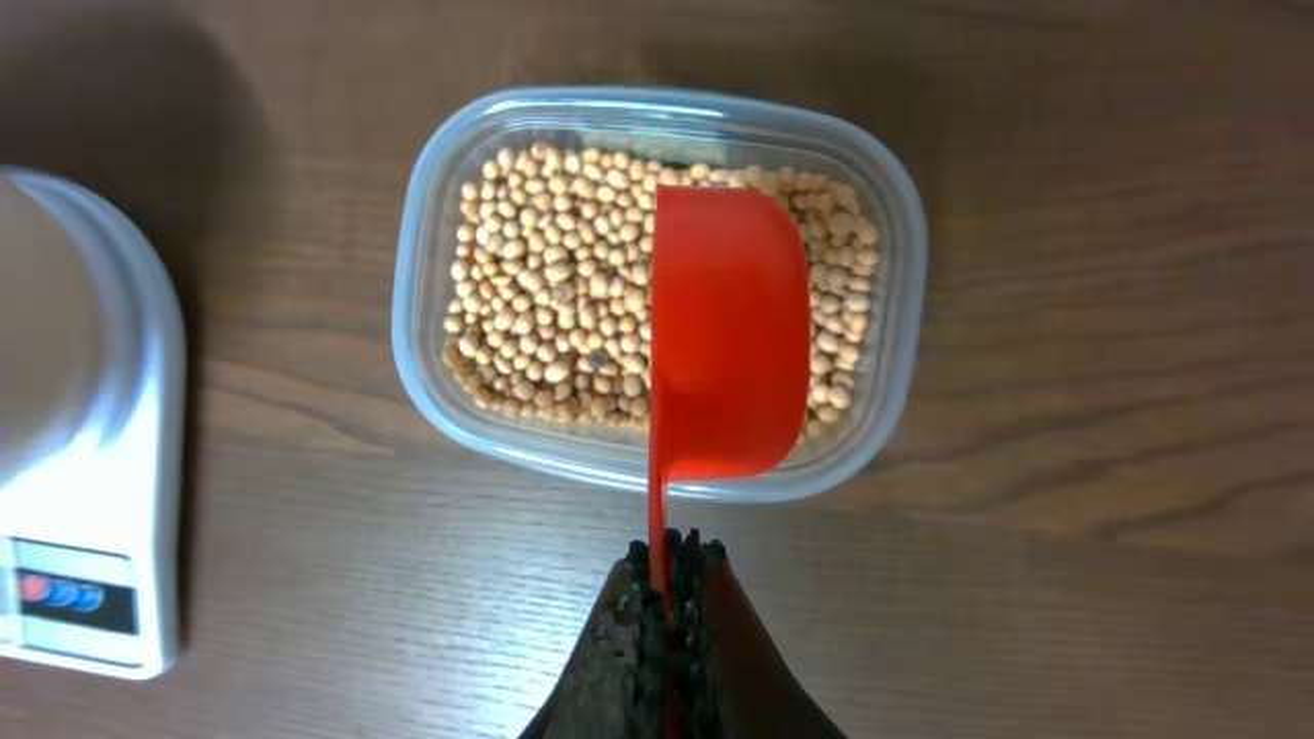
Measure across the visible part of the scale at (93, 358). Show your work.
True size ≈ 21.7 cm
Opposite edges: (92, 193), (92, 672)
Size in pixels = 672 - 193 = 479 px
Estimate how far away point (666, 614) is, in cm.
8.0
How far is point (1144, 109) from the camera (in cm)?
24.5
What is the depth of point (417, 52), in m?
0.283
